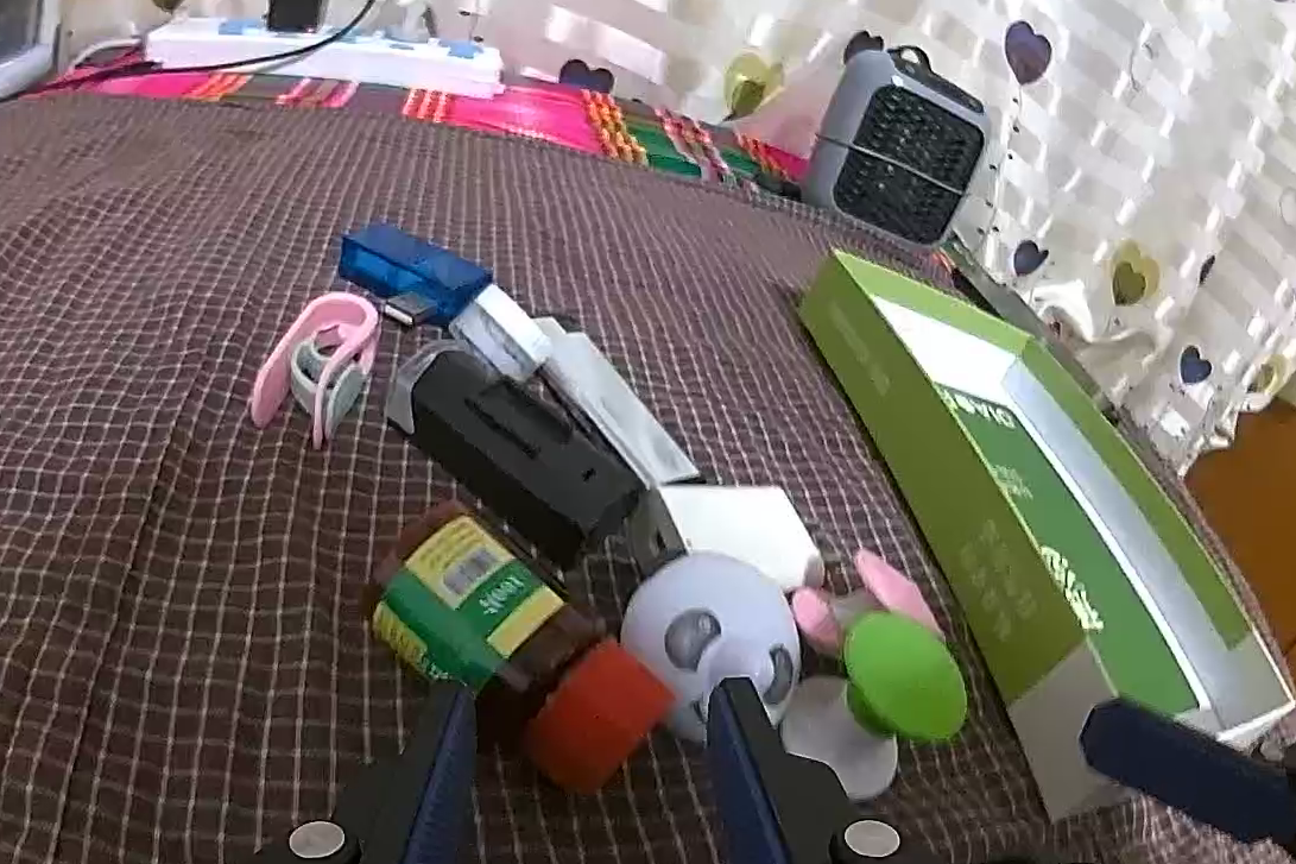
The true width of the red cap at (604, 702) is 1.7 centimeters.
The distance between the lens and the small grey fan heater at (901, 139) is 40.1 centimeters.
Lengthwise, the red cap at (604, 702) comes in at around 2.6 centimeters.
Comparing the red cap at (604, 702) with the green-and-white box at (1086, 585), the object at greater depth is the green-and-white box.
